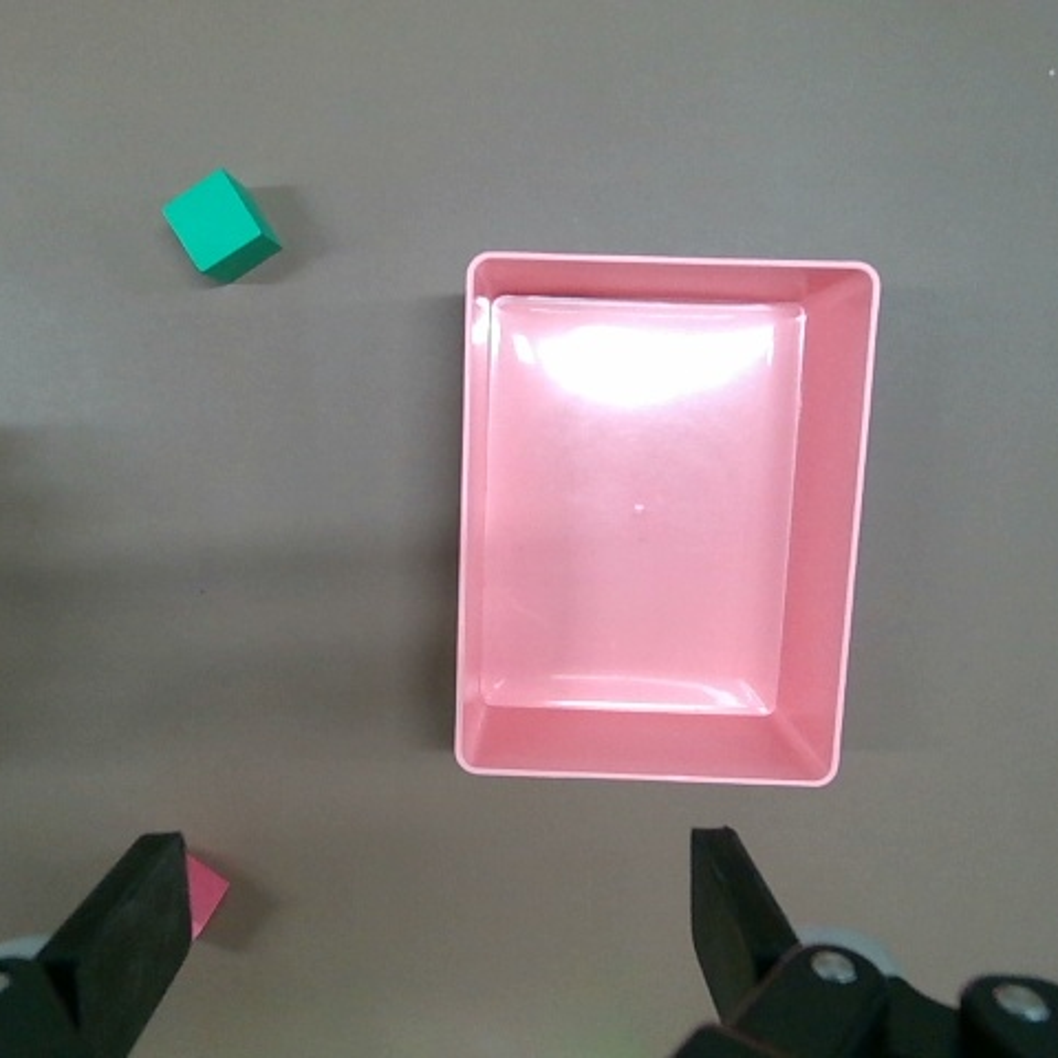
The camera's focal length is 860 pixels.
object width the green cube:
0.06 m
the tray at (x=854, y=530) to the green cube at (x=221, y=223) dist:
0.44 m
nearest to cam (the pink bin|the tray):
the tray
